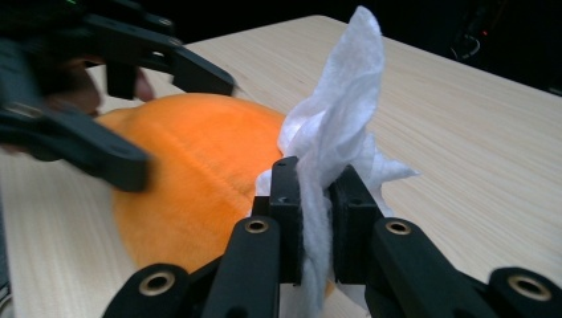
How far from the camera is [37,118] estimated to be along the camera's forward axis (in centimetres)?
9.8

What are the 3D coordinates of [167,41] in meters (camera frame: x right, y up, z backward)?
(-0.065, 0.067, -0.164)

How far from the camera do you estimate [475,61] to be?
1.657m

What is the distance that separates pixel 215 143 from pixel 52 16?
4.46 inches

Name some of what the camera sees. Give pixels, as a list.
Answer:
- white tissue (338, 105)

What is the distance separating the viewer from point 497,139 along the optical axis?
0.316 metres

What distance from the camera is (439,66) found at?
0.455 metres

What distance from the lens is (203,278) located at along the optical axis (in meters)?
0.061

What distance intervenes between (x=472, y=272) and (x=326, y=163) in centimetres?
18.6

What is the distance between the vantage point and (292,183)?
8.3 cm

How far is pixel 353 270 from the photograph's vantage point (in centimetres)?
7.6

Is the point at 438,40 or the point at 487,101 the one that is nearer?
the point at 487,101

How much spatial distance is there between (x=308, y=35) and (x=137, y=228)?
0.517 meters

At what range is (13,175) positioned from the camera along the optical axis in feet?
0.862

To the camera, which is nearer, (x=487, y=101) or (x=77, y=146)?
(x=77, y=146)

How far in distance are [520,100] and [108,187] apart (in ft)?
1.643

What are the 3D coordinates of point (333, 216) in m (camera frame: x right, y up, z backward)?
(0.015, -0.016, -0.081)
